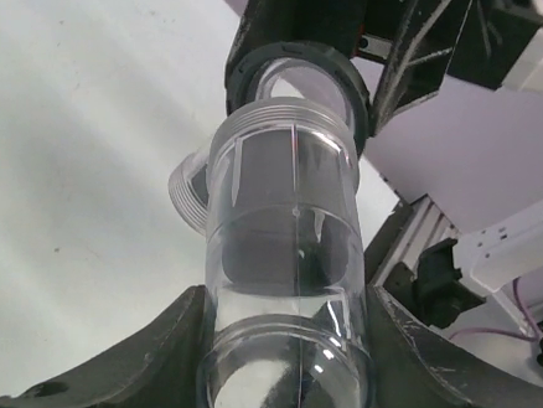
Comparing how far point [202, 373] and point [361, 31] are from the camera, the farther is point [361, 31].
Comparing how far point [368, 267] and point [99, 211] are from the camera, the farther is point [368, 267].
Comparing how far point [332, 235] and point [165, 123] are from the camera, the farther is point [165, 123].
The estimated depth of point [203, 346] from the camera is 11.8 centimeters.
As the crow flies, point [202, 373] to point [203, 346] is 0.7 centimeters.
